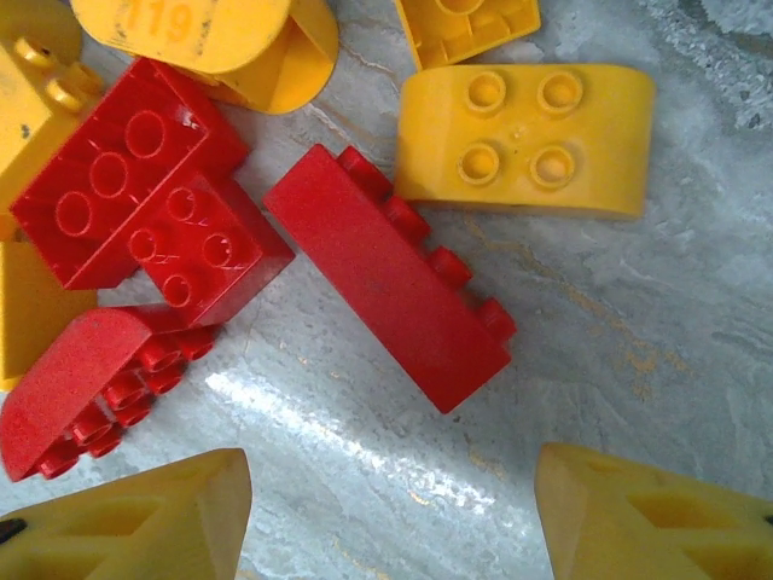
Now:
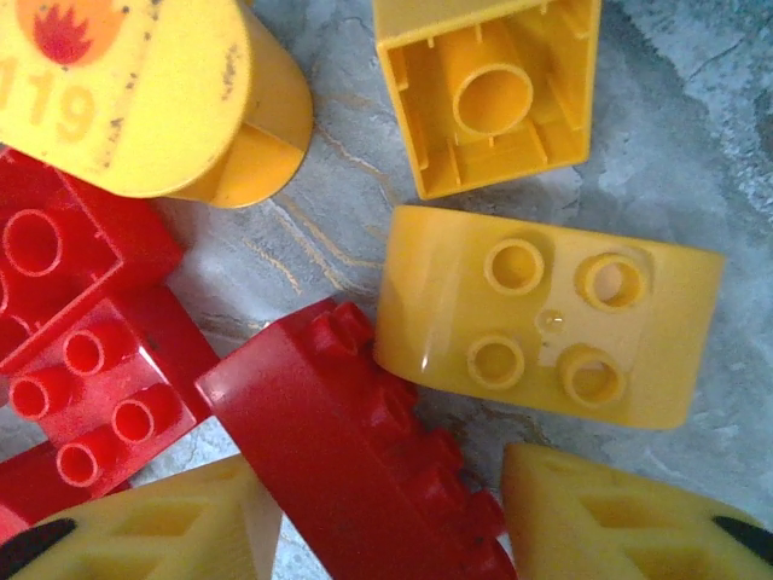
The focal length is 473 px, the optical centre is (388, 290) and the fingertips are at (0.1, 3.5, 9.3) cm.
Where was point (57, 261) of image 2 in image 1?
[162, 144]
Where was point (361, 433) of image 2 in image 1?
[385, 218]
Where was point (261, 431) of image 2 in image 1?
[310, 220]
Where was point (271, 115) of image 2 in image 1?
[308, 18]
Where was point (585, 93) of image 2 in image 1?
out of view
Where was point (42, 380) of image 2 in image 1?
[152, 230]
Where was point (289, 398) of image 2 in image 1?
[330, 194]
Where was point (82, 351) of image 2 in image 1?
[180, 206]
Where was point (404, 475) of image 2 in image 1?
[421, 255]
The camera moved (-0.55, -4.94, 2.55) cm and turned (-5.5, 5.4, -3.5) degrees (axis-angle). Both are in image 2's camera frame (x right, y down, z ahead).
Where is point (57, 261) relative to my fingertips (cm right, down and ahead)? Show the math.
Match in image 1: (162, 144)
Lens distortion: small
Without the rotation = (162, 144) rotated by (5.5, -5.4, 3.5) degrees = (106, 67)
Parallax in y = 67 - 261 = -194 px
Pixels from centre = 67 - 290 = -223 px
Depth = (focal length * move down - pixels from centre * move ahead) / parallax = (473 * (-4.94) - (-223) * 2.55) / (-194) = (-2336.62 - (-568.65)) / (-194) = -1767.97 / (-194) = 9.1 cm
Right of the camera = (x - centre x) * depth / focal length = (57 - 388) * 9.1 / 473 = -6.4 cm
Down from the camera = (y - centre y) * depth / focal length = (261 - 290) * 9.1 / 473 = -0.6 cm
Offset = (right, down, depth) - fingertips = (-6.4, -0.6, 9.1) - (0.1, 3.5, 9.3) = (-6.5, -4.1, -0.2) cm
Is that point where the fingertips would close? no
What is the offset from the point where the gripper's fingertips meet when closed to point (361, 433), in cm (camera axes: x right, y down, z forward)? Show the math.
Match in image 1: (385, 218)
Lens distortion: small
Without the rotation = (385, 218) rotated by (5.5, -5.4, 3.5) degrees = (346, 169)
Parallax in y = 169 - 433 = -264 px
Pixels from centre = 169 - 290 = -121 px
Depth = (focal length * move down - pixels from centre * move ahead) / parallax = (473 * (-4.94) - (-121) * 2.55) / (-264) = (-2336.62 - (-308.55)) / (-264) = -2028.07 / (-264) = 7.7 cm
Right of the camera = (x - centre x) * depth / focal length = (361 - 388) * 7.7 / 473 = -0.4 cm
Down from the camera = (y - centre y) * depth / focal length = (433 - 290) * 7.7 / 473 = 2.3 cm
Offset = (right, down, depth) - fingertips = (-0.4, 2.3, 7.7) - (0.1, 3.5, 9.3) = (-0.5, -1.2, -1.6) cm
Is that point where the fingertips would close? no
